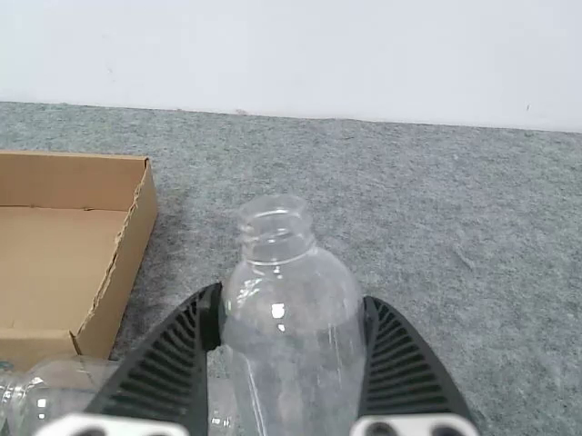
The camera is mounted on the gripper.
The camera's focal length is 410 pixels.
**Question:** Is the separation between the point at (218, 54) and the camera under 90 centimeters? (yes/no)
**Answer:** yes

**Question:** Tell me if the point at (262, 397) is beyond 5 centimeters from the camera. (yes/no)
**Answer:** yes

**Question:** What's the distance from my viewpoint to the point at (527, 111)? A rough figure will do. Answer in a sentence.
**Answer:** It's about 47 centimeters away.

